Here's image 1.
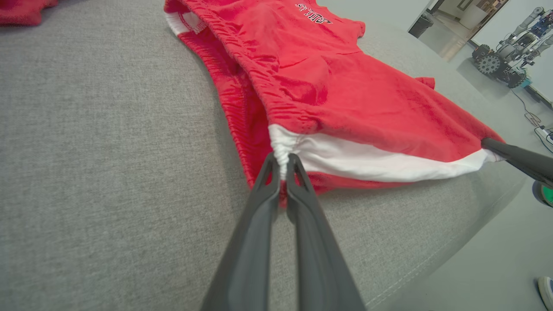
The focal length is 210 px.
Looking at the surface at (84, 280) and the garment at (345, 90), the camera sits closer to the surface at (84, 280).
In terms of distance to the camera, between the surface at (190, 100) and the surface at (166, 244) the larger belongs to the surface at (190, 100).
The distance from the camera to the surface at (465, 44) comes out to 3.14 m.
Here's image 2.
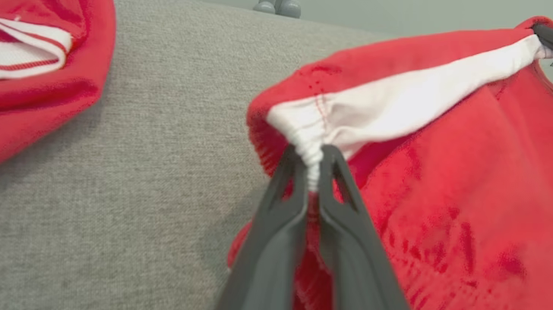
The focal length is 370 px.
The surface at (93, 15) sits 0.16 m from the camera.
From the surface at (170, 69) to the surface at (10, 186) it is 0.09 m.
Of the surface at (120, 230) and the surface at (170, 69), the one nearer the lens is the surface at (120, 230).
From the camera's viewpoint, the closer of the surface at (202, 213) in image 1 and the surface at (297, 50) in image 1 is the surface at (202, 213) in image 1.
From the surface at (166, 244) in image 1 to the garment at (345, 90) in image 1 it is 0.21 m.
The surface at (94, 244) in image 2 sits 0.12 m from the camera.
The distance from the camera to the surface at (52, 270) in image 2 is 0.11 m.
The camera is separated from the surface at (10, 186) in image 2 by 0.12 m.
